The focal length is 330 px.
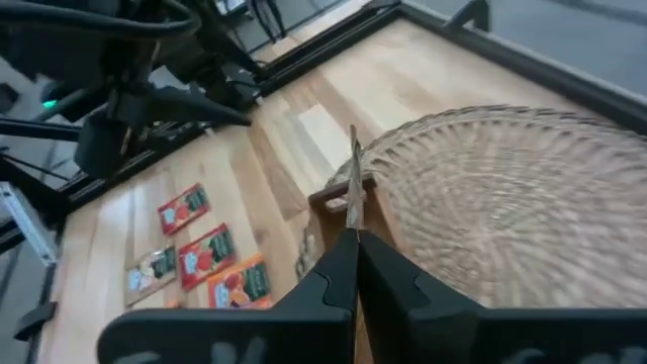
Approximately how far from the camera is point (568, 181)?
31.2 cm

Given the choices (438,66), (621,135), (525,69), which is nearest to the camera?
(621,135)

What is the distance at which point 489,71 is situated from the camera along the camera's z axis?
446 millimetres

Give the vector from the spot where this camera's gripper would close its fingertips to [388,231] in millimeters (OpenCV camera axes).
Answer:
(47, 24, 188)

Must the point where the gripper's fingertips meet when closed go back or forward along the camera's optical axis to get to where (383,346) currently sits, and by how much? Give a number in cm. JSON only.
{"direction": "back", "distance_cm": 3.5}

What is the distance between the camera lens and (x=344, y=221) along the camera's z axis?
0.351 m

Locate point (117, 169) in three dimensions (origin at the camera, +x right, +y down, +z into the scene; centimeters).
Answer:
(-15.0, -1.1, 23.6)

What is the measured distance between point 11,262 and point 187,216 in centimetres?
36.5

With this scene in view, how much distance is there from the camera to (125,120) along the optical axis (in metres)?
0.220

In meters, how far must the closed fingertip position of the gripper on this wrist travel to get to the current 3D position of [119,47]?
0.190

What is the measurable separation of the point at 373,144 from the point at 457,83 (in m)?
0.149

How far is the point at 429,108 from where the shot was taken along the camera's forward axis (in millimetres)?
443

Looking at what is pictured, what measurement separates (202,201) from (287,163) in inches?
5.47

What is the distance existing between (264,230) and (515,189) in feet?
0.936

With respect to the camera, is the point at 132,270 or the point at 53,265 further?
the point at 53,265

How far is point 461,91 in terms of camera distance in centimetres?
44.2

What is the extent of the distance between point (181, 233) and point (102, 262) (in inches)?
5.39

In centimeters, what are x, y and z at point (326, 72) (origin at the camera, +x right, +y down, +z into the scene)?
(0.3, -20.1, 58.8)

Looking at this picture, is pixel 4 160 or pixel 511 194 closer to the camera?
pixel 511 194

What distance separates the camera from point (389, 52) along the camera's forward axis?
558 millimetres

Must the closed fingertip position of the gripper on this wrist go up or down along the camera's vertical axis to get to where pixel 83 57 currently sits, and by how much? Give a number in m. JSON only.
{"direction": "up", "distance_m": 0.092}

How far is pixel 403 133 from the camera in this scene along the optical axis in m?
0.425

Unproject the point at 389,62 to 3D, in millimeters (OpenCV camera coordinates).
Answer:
(107, -202, 540)

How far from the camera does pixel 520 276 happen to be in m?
0.278

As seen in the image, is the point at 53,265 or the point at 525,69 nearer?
the point at 525,69

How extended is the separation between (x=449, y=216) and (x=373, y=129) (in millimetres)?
174

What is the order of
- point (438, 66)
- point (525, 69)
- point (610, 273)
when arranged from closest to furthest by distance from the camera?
1. point (610, 273)
2. point (525, 69)
3. point (438, 66)
